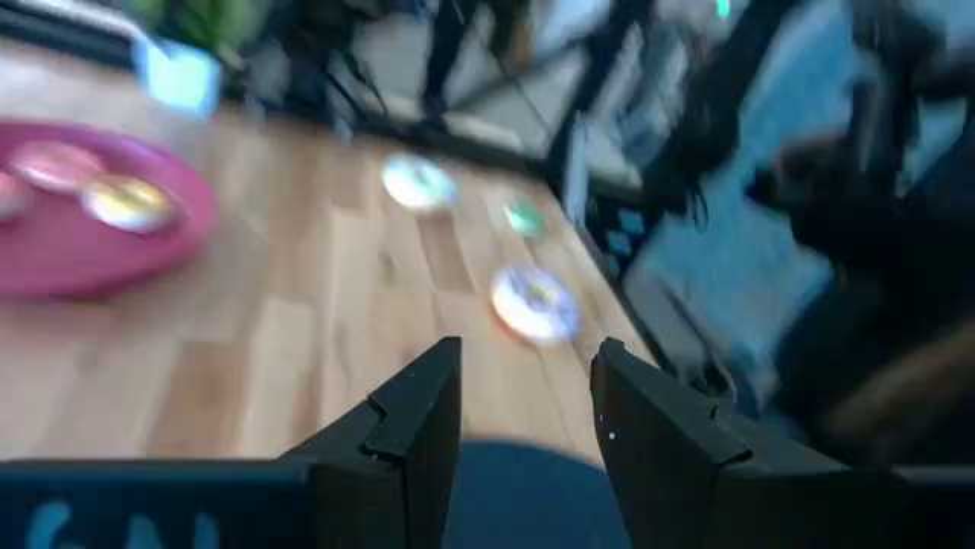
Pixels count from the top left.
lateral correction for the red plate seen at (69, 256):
left
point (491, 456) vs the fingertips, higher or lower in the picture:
lower
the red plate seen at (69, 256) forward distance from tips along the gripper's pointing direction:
207 mm
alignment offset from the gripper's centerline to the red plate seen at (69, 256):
287 mm left, 40 mm down
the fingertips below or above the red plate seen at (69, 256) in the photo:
below
